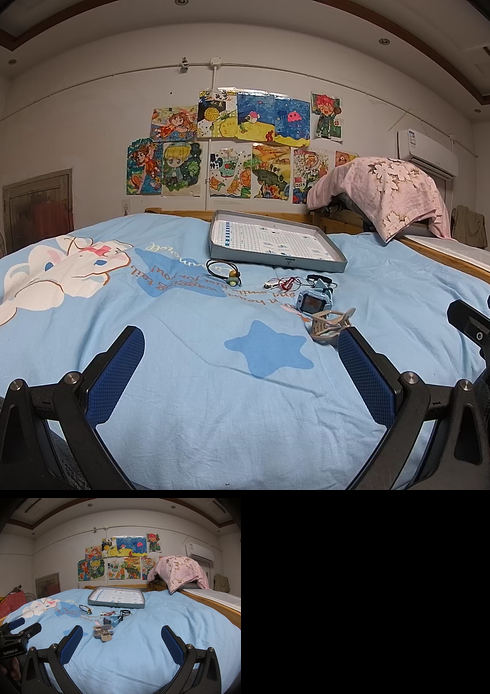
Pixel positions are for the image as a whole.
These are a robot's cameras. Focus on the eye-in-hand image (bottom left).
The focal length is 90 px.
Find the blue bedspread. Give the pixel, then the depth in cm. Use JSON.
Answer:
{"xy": [150, 618], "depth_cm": 33.0}

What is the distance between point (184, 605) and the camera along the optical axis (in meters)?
0.392

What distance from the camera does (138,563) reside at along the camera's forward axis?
1405 millimetres

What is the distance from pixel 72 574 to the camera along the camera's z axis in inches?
58.93

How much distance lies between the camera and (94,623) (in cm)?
34.2

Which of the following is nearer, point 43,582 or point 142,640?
point 142,640

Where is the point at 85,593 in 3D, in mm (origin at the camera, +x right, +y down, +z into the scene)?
(-269, -51, 670)

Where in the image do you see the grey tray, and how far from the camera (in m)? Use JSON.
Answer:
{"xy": [116, 604], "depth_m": 0.534}

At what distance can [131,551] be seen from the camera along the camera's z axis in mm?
1366

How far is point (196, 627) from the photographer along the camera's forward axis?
199 millimetres

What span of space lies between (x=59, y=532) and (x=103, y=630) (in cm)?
228.2

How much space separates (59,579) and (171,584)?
73.81 inches

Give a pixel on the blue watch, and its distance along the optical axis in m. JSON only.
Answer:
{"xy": [112, 621], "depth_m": 0.336}

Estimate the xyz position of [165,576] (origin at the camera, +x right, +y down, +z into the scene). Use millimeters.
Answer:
(403, -217, 762)

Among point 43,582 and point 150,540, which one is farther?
point 43,582

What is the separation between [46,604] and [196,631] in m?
0.692

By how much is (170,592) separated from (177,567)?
0.812 ft

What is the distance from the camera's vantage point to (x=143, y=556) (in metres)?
1.372

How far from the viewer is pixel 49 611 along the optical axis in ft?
1.138

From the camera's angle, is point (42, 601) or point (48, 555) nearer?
point (42, 601)
